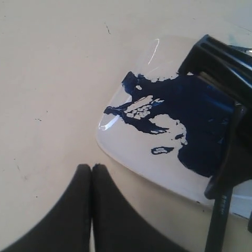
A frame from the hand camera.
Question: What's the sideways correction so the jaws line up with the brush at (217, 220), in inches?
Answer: 4.2 inches right.

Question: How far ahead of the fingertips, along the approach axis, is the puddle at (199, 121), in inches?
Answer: 6.6 inches.

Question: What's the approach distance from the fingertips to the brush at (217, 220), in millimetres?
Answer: 72 millimetres.

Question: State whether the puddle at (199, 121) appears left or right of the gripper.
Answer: Right.

